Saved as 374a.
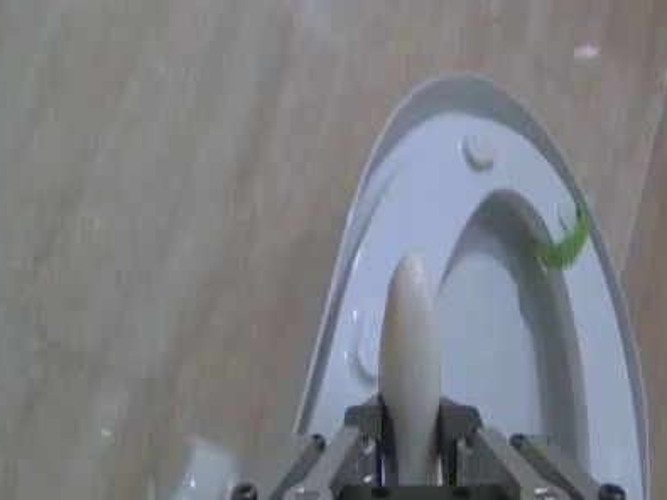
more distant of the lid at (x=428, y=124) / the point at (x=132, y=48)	the point at (x=132, y=48)
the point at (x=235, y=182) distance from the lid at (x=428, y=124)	28 cm
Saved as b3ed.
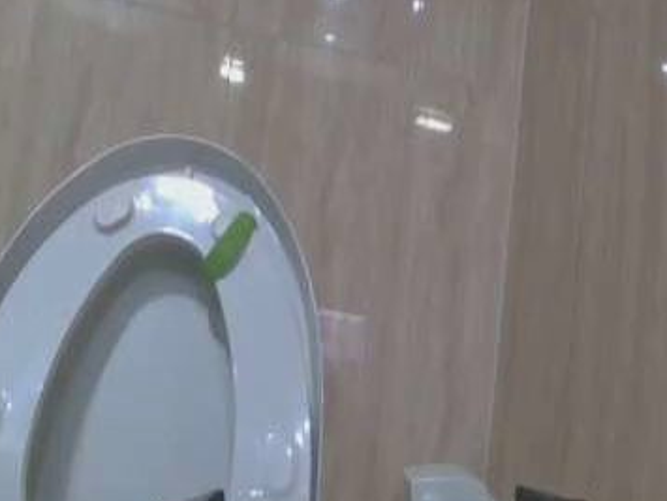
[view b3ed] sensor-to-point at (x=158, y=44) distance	100 cm
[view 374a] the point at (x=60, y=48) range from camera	65 cm
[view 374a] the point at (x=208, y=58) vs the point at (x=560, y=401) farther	the point at (x=208, y=58)
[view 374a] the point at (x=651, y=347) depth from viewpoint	91 cm
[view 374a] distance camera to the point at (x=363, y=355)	41 cm
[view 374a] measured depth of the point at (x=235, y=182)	71 cm
